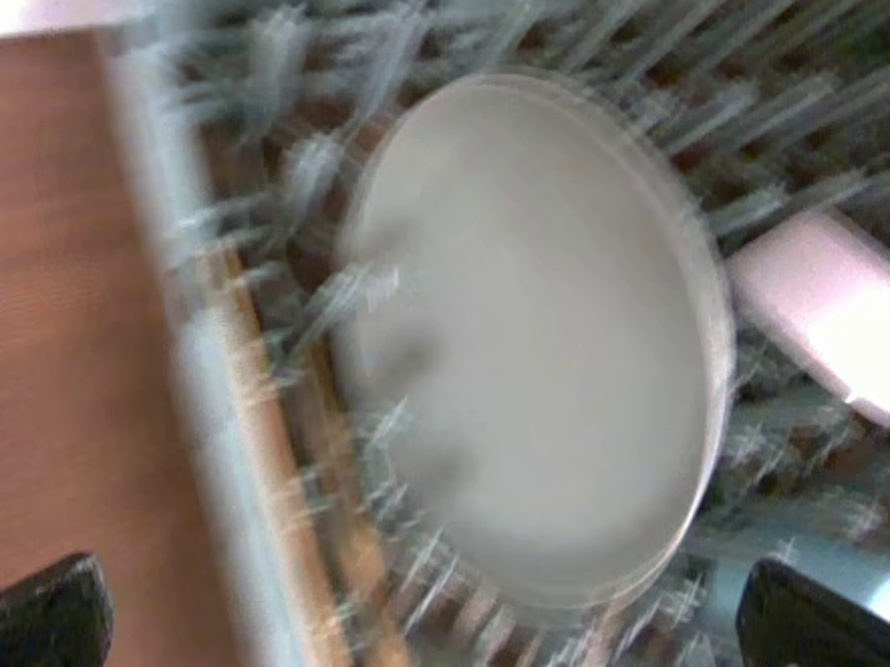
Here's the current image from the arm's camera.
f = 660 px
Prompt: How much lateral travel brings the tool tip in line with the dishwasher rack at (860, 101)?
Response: Probably 266 millimeters to the right.

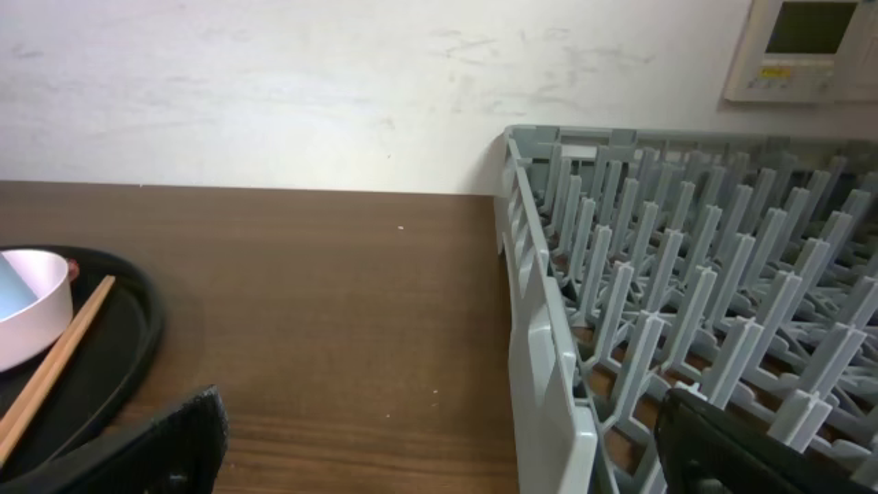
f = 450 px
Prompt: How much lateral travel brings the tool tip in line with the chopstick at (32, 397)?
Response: Probably 261 millimeters to the left.

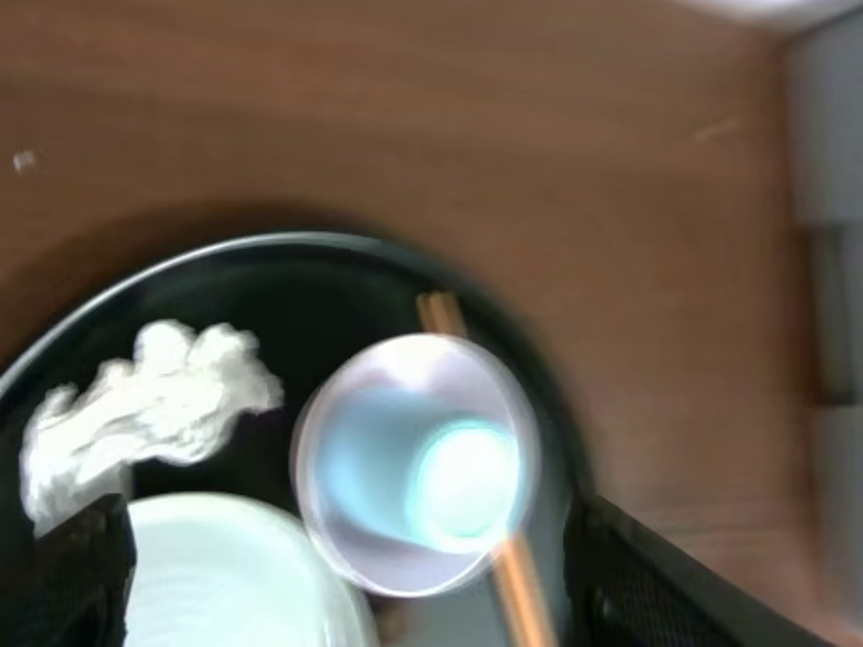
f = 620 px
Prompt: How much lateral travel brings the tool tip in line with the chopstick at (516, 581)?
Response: Probably 96 millimeters to the right.

